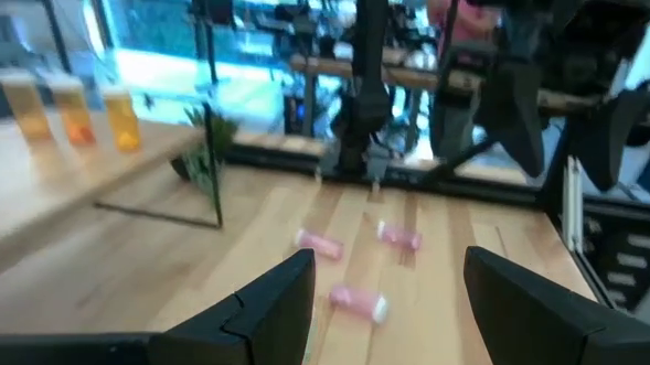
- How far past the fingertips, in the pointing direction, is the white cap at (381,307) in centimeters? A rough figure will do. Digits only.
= 22
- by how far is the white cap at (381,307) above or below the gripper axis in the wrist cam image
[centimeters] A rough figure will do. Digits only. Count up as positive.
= -18
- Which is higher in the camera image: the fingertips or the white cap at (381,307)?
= the fingertips
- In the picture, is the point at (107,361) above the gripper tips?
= no
